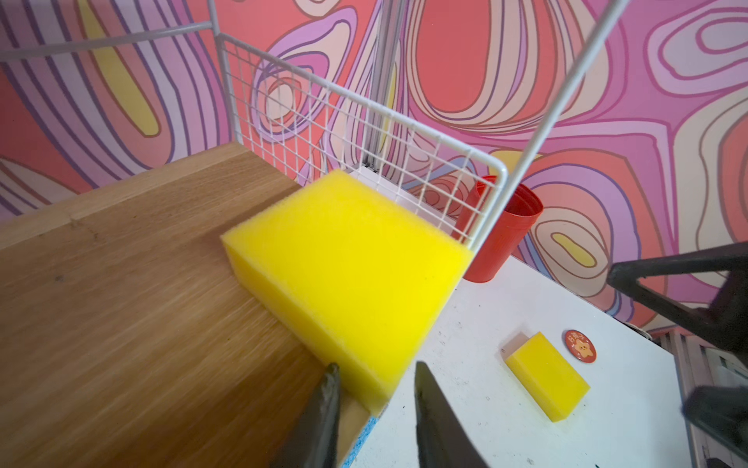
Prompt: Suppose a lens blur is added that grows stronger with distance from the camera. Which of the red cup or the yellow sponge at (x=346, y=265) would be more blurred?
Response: the red cup

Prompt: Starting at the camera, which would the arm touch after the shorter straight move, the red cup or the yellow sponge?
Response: the yellow sponge

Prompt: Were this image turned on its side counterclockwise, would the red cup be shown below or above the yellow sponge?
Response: above

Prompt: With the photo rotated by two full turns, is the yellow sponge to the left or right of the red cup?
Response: left

